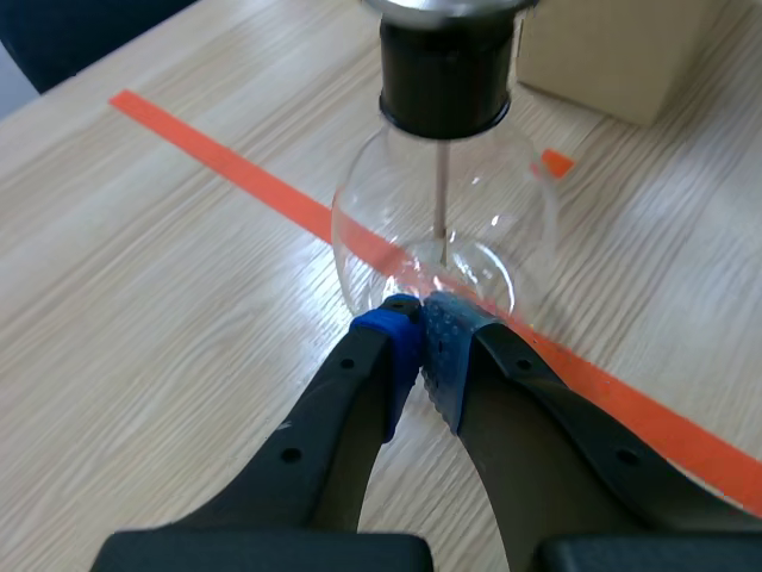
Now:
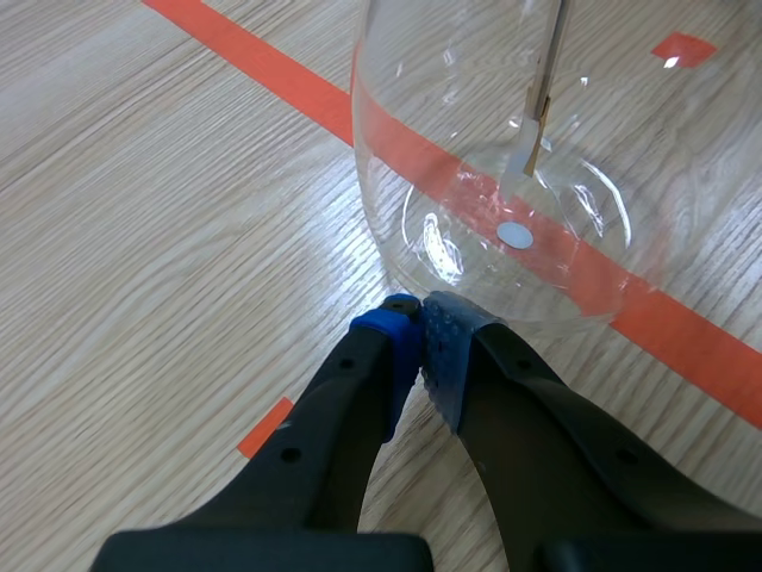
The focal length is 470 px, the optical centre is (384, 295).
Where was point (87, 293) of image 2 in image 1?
[153, 360]
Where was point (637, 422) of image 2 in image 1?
hidden
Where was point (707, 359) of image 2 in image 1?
[561, 372]
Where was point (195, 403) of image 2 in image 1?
[239, 428]
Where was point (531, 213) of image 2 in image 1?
[452, 286]
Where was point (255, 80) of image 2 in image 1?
[257, 198]
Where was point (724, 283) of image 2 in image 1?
[572, 323]
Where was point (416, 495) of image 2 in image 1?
[387, 471]
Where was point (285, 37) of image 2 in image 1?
[275, 164]
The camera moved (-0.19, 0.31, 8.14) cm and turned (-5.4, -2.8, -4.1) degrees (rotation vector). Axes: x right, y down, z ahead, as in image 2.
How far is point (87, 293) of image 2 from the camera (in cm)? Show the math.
Same point in image 1: (153, 360)
Lens distortion: small
With the camera's turn undone = (153, 360) rotated by (5.4, 2.8, 4.1) degrees = (180, 299)
Parallax in x = 180 - 87 = 93 px
Pixels from centre = 180 - 384 = -204 px
Depth = (focal length · move right - pixels from centre · move ahead) / parallax = (470 · (-0.19) - (-204) · 8.14) / 93 = (-89.3 - (-1660.56)) / 93 = 1571.26 / 93 = 16.9 cm
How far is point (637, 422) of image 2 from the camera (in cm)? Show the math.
Same point in image 1: hidden, so can't triangulate
Depth ≈ 12.6 cm
